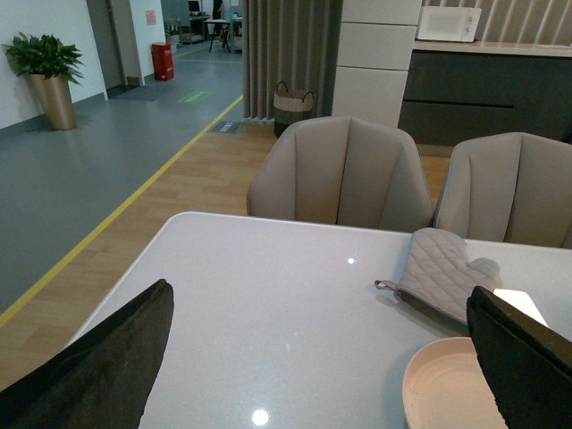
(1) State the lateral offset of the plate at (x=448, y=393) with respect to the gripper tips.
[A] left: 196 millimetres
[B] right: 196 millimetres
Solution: B
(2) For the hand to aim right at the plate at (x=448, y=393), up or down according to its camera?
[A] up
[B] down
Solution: B
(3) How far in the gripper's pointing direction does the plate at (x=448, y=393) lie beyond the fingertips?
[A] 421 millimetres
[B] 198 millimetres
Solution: B
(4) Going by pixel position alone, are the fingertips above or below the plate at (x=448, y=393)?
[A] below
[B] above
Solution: B
